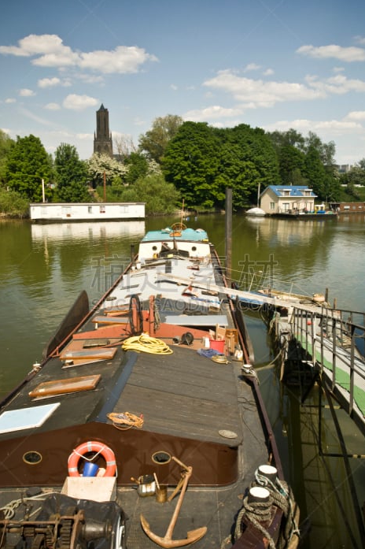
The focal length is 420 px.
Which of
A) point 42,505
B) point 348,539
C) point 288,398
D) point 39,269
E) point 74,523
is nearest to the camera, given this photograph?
point 74,523

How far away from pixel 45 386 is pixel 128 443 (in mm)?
2810

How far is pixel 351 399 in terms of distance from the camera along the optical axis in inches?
355

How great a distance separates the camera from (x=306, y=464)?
457 inches

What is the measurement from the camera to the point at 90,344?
404 inches

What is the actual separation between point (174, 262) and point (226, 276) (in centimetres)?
385

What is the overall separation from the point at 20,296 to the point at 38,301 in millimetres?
1703

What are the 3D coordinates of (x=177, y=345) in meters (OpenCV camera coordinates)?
(-0.13, 1.76, 10.30)

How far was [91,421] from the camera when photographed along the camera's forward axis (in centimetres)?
647

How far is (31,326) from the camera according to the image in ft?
68.7

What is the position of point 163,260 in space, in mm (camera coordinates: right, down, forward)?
(-1029, -750, 22231)

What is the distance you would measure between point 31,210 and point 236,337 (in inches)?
2390

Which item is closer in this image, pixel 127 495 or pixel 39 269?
pixel 127 495

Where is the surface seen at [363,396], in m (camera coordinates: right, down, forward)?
(4.36, 2.94, 9.96)

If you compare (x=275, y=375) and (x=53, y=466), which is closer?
(x=53, y=466)

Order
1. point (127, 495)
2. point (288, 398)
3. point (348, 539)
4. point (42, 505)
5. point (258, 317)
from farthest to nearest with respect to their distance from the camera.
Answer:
point (258, 317) > point (288, 398) > point (348, 539) > point (127, 495) > point (42, 505)

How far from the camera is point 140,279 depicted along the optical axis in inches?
749

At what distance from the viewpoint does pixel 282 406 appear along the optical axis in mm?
14584

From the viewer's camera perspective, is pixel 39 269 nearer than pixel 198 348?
No

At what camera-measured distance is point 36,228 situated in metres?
59.0

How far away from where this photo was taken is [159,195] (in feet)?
249

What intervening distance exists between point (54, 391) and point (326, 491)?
7.44 meters

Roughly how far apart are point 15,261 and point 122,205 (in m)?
34.3
